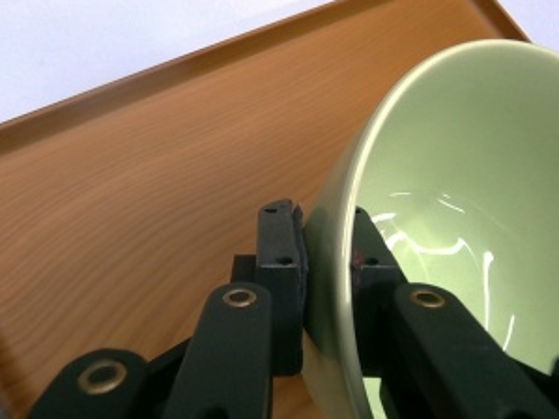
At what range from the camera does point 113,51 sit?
203 millimetres

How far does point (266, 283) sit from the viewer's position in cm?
7.9

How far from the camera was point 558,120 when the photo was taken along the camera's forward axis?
13.9 centimetres

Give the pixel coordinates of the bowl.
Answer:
(516, 206)

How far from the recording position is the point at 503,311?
0.177 metres

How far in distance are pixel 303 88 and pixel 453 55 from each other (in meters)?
0.138

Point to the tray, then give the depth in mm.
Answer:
[105, 178], 180 mm

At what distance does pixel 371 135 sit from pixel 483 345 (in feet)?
0.151

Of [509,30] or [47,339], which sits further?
[509,30]

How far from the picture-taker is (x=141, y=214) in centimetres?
18.0

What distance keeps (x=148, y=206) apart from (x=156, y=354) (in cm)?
6.4

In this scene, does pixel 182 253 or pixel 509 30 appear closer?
pixel 182 253

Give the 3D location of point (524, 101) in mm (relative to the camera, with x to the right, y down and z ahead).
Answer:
(82, -36, 137)

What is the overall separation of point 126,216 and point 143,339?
5.3 centimetres

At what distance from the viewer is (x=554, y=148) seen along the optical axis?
151mm

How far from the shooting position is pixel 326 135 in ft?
0.747

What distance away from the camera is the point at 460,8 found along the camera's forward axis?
306 millimetres

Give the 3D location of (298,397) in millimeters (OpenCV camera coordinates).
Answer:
(8, 82, 175)

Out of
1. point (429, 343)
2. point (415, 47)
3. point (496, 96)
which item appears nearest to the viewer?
point (429, 343)
